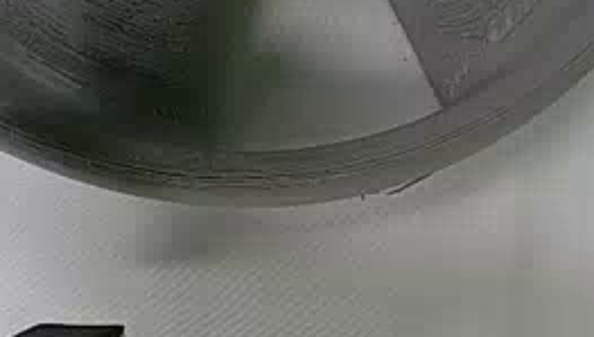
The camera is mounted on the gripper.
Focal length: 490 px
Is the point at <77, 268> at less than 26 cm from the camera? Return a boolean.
true
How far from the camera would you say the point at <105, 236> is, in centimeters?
around 18.1 cm
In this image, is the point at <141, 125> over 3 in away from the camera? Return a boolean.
true
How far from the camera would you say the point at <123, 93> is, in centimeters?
around 16.2 cm
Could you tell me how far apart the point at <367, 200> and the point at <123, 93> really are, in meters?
around 0.088 m
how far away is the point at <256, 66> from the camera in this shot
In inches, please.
around 6.8 in
